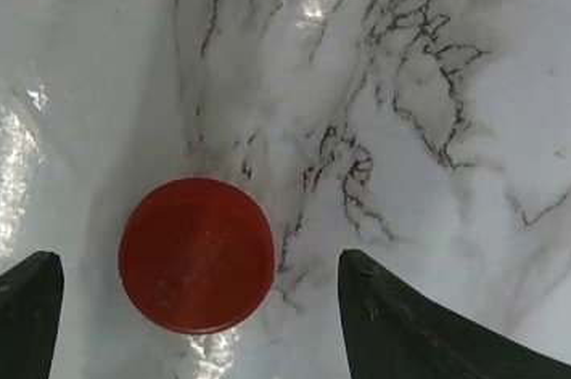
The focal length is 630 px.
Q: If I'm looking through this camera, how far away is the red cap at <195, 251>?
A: 0.157 m
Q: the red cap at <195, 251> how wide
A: 0.039 m
